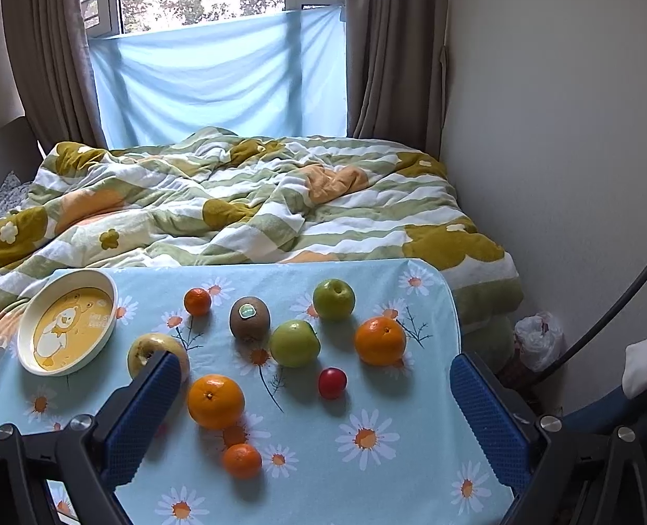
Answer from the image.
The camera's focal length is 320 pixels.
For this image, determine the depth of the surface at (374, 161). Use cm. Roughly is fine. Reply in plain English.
109 centimetres or so.

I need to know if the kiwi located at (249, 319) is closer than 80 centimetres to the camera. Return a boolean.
true

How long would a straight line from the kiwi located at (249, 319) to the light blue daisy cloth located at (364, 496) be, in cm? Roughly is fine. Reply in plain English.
Close to 23 centimetres.

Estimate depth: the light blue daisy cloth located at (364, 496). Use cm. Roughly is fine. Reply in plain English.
24 centimetres, roughly.

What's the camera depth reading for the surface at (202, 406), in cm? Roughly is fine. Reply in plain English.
Estimated at 27 centimetres.

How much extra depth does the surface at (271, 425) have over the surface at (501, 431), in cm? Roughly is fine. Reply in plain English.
Around 23 centimetres deeper.

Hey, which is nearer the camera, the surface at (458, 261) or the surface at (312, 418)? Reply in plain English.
The surface at (312, 418), I think.

